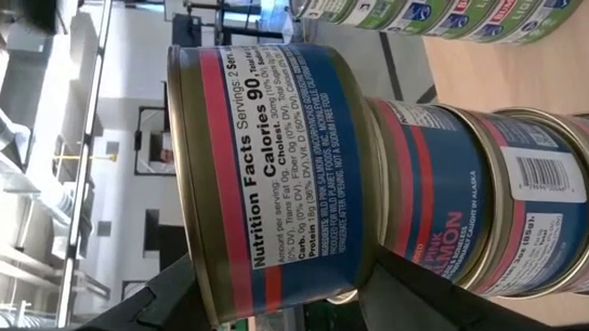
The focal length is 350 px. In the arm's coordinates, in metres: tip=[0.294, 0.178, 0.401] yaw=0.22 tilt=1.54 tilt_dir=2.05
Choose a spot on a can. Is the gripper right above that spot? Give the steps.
Can: at (541, 228)
Going straight down, the gripper lands at: (453, 274)
Gap right in the image ≈ 0.015 m
Gap up in the image ≈ 0.010 m
Image right, in the arm's axes = (cos(yaw), sin(yaw)) = (cos(0.22), sin(0.22)) = (0.976, 0.218)
Image up, in the arm's axes = (-sin(yaw), cos(yaw)) = (-0.218, 0.976)
Move = gap right · image right + gap up · image up = 0.015 · (0.976, 0.218) + 0.010 · (-0.218, 0.976) = (0.012, 0.013) m
Goal = tip + move = (0.294, 0.178) + (0.012, 0.013) = (0.306, 0.191) m
Length of the move = √(0.012² + 0.013²) = 0.018 m
Lined up (within 0.02 m)? 0.018 < 0.02, so yes
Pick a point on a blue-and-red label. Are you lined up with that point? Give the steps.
Blue-and-red label: at (437, 157)
Going straight down, the gripper lands at: (453, 274)
Gap right in the image ≈ 0.032 m (measured parallel to the ground, though from here the point appears left of the landing spot)
Gap up in the image ≈ 0.019 m
Image right, in the arm's axes = (cos(yaw), sin(yaw)) = (cos(0.22), sin(0.22)) = (0.976, 0.218)
Image up, in the arm's axes = (-sin(yaw), cos(yaw)) = (-0.218, 0.976)
Move = gap right · image right + gap up · image up = 0.032 · (0.976, 0.218) + 0.019 · (-0.218, 0.976) = (0.027, 0.026) m
Goal = tip + move = (0.294, 0.178) + (0.027, 0.026) = (0.321, 0.204) m
Length of the move = √(0.027² + 0.026²) = 0.037 m
Lined up (within 0.02 m)? 0.037 ≥ 0.02, so no
